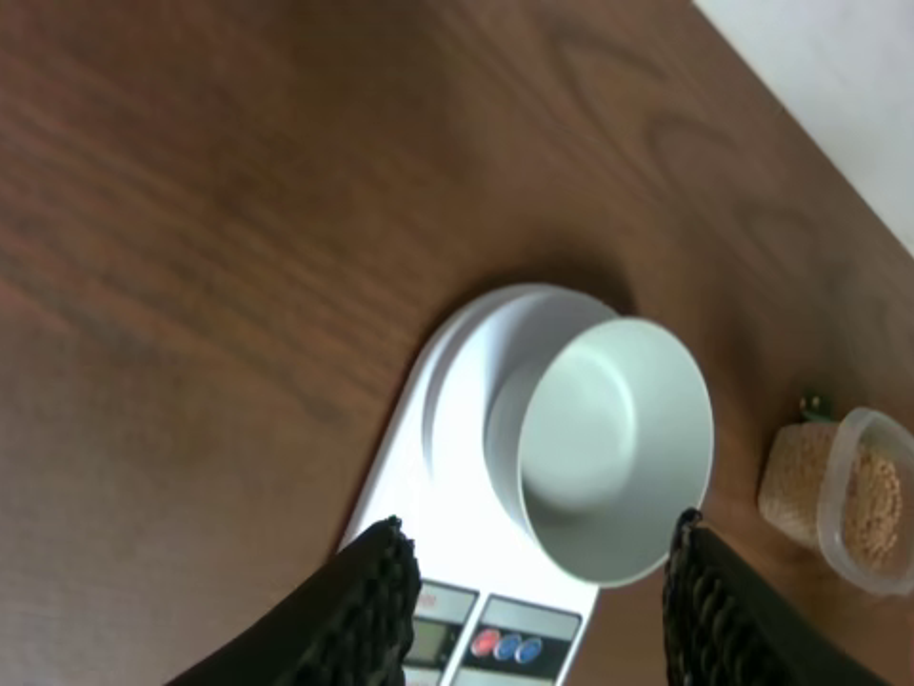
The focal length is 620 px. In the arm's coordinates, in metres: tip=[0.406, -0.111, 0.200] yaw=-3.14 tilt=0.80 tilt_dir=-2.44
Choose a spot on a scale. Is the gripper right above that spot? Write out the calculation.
Scale: pixel (505, 606)
Spot straight below the gripper: (233, 430)
Error right in the image ≈ 0.124 m
Error up in the image ≈ -0.095 m
Image right, in the arm's axes = (cos(yaw), sin(yaw)) = (cos(-3.14), sin(-3.14)) = (-1.000, -0.002)
Image up, in the arm's axes = (-sin(yaw), cos(yaw)) = (0.002, -1.000)
Move = error right * image right + error up * image up = 0.124 * (-1.000, -0.002) + (-0.095) * (0.002, -1.000) = (-0.124, 0.095) m
Target = tip + move = (0.406, -0.111) + (-0.124, 0.095) = (0.282, -0.016) m
Length of the move = sqrt((-0.124)^2 + 0.095^2) = 0.156 m
Lined up (within 0.02 m)? 0.156 >= 0.02, so no
